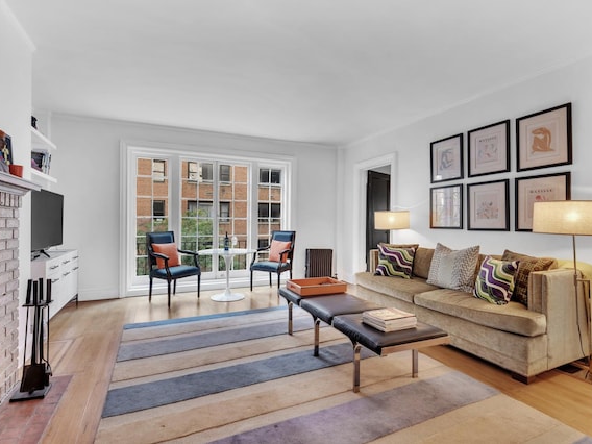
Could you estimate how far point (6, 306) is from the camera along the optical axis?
77.1 inches

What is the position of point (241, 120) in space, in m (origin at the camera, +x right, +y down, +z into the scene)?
(-0.75, -1.39, 4.38)

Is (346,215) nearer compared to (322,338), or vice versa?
(322,338)

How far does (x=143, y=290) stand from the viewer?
4.58 metres

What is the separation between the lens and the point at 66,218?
4148mm

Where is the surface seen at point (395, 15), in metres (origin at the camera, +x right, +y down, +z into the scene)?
(0.67, -1.40, 2.20)

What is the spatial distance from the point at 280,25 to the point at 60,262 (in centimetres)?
319

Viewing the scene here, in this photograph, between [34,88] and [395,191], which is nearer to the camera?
[34,88]

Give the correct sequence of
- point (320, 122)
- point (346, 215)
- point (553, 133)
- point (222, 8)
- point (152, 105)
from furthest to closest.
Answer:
point (346, 215), point (320, 122), point (152, 105), point (553, 133), point (222, 8)

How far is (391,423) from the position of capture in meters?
1.79

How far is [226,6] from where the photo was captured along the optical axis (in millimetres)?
2071

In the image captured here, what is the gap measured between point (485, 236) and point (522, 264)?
0.88m

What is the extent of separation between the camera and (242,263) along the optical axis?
5441 millimetres

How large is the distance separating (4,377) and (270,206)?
13.5ft

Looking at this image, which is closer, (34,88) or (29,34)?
(29,34)

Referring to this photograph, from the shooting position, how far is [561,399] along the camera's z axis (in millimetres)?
2088

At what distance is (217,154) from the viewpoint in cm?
502

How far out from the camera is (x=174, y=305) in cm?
407

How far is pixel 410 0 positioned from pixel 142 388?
10.00ft

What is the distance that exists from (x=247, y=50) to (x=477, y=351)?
3.01 meters

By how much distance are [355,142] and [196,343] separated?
4.18m

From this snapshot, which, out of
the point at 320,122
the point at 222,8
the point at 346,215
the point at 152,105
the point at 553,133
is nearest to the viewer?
the point at 222,8

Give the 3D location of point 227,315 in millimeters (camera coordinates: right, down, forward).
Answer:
(-791, 1076, 3680)
